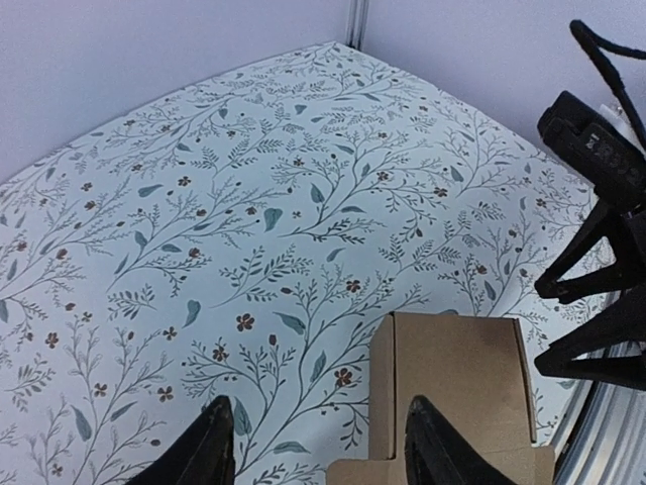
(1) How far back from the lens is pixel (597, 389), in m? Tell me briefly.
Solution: From the lens, pixel (597, 389) is about 0.256m away.
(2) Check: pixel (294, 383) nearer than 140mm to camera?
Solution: No.
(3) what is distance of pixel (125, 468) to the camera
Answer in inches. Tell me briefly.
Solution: In this image, the depth of pixel (125, 468) is roughly 7.8in.
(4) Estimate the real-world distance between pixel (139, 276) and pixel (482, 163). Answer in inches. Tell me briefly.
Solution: The distance separating pixel (139, 276) and pixel (482, 163) is roughly 18.3in.
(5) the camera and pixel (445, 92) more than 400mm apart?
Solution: Yes.
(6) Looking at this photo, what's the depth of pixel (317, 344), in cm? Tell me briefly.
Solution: The estimated depth of pixel (317, 344) from the camera is 28.1cm.
